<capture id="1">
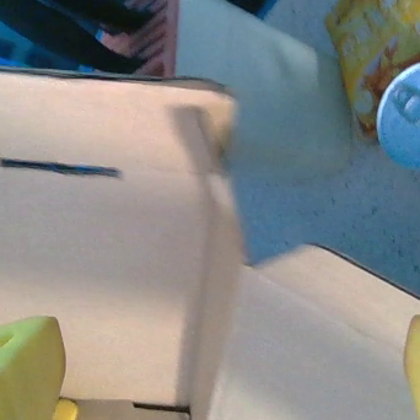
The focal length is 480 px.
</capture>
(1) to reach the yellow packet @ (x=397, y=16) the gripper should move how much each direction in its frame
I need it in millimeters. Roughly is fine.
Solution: Right 133 millimetres, up 8 millimetres, forward 325 millimetres
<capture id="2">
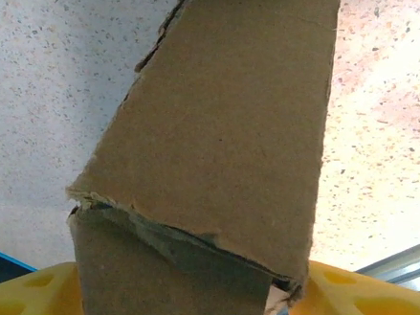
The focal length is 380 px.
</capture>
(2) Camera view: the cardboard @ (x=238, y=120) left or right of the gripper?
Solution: Right
